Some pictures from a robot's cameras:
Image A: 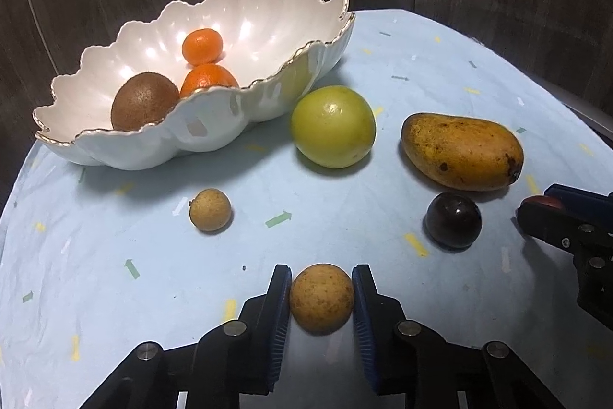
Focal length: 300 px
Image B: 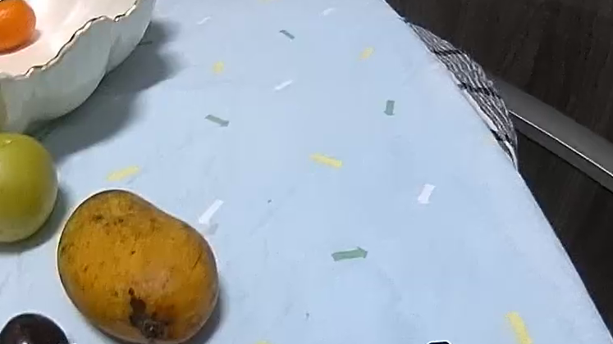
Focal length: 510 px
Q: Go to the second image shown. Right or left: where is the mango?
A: left
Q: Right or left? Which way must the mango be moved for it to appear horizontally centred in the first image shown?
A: left
